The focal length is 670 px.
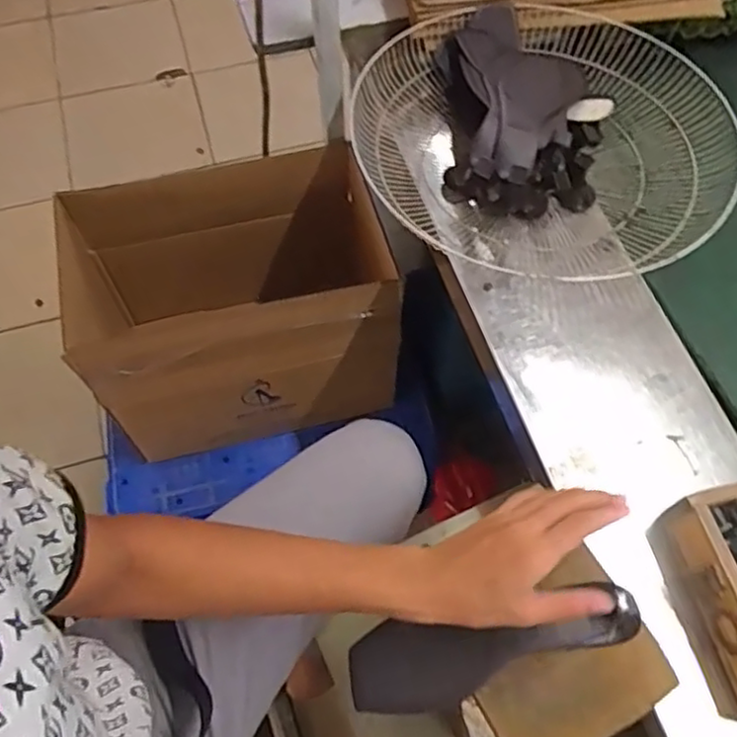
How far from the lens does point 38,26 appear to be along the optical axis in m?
2.27

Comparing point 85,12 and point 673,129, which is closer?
point 673,129

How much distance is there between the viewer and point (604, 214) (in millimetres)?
776

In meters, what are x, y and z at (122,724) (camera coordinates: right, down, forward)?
(-0.139, 0.202, 0.381)

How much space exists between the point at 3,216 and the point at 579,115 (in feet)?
5.36

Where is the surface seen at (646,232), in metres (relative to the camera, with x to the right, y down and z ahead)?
(0.310, -0.152, 0.751)

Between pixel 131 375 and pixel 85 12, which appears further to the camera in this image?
pixel 85 12

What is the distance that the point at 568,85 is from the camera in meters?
0.80

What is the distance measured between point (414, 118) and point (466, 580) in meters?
0.60

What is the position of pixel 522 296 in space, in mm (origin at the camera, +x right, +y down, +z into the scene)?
(167, -78, 732)

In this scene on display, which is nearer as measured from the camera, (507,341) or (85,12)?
(507,341)

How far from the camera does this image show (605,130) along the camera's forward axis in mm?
823

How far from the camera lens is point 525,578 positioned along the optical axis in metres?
0.48

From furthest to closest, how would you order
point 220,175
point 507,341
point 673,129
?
point 220,175, point 673,129, point 507,341

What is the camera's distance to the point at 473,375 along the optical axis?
3.763 feet

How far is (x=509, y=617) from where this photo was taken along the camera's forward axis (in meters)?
0.49

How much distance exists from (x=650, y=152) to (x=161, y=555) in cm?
70.3

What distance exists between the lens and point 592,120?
0.79 m

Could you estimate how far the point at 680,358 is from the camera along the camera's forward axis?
697 mm

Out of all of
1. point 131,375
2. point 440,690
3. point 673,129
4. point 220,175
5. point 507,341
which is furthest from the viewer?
point 220,175

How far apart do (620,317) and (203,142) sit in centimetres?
179.6

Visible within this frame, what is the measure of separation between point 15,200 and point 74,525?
1765mm

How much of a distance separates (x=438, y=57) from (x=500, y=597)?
2.168ft
